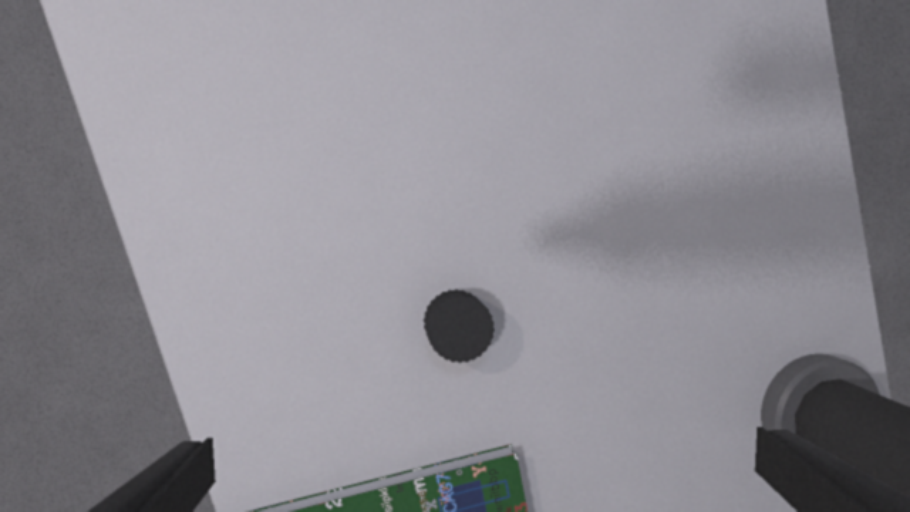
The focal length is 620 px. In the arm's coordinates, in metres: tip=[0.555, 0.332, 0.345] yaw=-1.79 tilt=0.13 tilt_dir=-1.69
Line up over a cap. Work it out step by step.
Cap: pixel (458, 326)
Going straight down, the gripper lands at: (400, 264)
Offset right in the picture ≈ 0.035 m
Offset up in the picture ≈ -0.038 m
Picture right, in the arm's axes = (cos(yaw), sin(yaw)) = (cos(-1.79), sin(-1.79)) = (-0.217, -0.976)
Picture up, in the arm's axes = (-sin(yaw), cos(yaw)) = (0.976, -0.217)
Move = offset right · picture right + offset up · picture up = 0.035 · (-0.217, -0.976) + (-0.038) · (0.976, -0.217) = (-0.045, -0.026) m
Goal = tip + move = (0.555, 0.332) + (-0.045, -0.026) = (0.510, 0.306) m
Length of the move = √((-0.045)² + (-0.026)²) = 0.052 m
Already lined up (within 0.02 m)? 0.052 ≥ 0.02, so no
